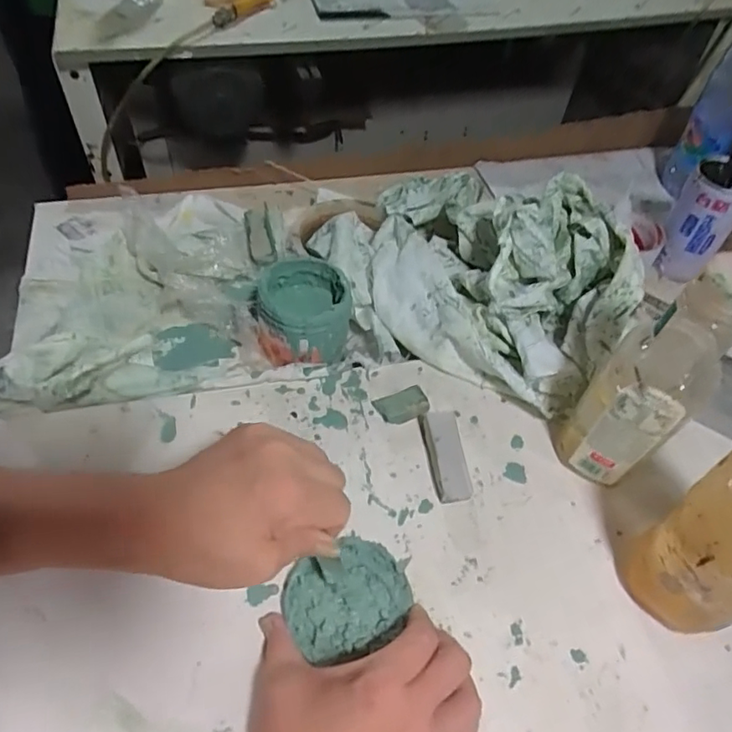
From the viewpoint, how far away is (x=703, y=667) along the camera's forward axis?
0.377 metres

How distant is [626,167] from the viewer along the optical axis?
76.9cm

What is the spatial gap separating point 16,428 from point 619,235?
1.684 ft

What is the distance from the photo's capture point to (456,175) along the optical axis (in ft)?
2.006

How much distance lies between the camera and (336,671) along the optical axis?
1.064ft

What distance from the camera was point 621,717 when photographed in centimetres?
35.5

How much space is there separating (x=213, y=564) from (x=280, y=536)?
0.115ft

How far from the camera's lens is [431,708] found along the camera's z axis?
0.319m

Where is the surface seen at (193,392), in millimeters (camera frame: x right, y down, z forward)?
(-145, 22, 473)

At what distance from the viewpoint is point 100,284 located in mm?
556

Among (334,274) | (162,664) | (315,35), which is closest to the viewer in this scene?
(162,664)

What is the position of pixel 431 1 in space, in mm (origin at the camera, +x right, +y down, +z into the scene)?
(125, -695, 1071)

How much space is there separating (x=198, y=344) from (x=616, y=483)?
0.386 m

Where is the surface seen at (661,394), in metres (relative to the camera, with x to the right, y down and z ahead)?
(0.187, 0.018, 0.356)

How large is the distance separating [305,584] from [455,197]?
1.309 ft

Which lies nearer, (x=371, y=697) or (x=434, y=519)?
(x=371, y=697)

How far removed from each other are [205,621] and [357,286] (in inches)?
12.19

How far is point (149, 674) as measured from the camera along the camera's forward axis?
1.145 ft

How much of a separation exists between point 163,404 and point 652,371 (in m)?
0.366

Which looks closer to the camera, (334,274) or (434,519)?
(434,519)

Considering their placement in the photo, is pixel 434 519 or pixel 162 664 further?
pixel 434 519

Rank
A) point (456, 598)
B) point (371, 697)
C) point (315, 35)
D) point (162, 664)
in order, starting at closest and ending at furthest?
point (371, 697) → point (162, 664) → point (456, 598) → point (315, 35)

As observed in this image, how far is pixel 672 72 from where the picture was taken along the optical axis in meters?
1.240
